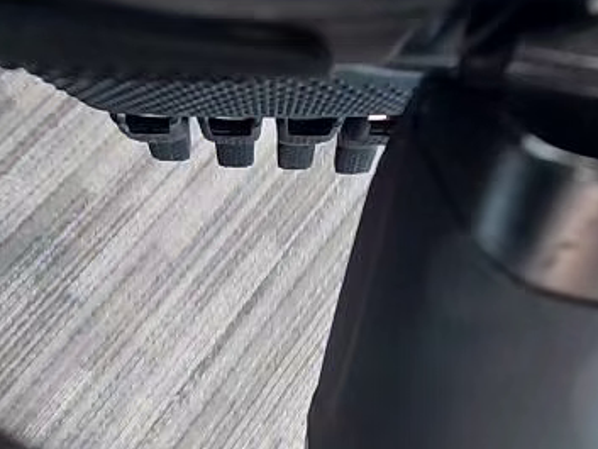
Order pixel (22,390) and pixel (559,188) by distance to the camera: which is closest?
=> Going with pixel (559,188).
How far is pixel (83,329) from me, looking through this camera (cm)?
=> About 57.6 cm from the camera.
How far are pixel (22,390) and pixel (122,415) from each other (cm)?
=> ~11.5 cm
